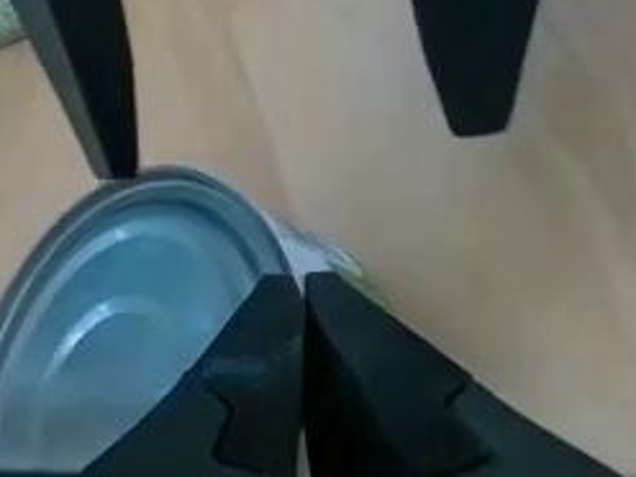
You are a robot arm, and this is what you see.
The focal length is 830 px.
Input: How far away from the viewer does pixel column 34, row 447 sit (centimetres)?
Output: 14.7 centimetres
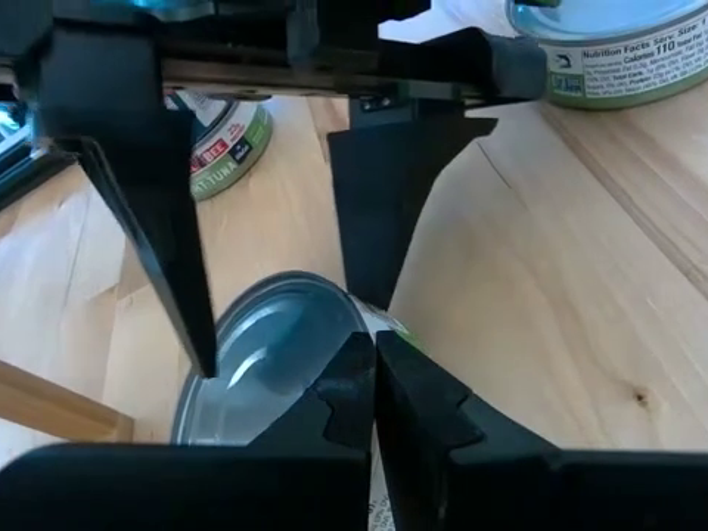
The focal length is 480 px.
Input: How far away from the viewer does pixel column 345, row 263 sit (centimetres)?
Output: 17.5 centimetres
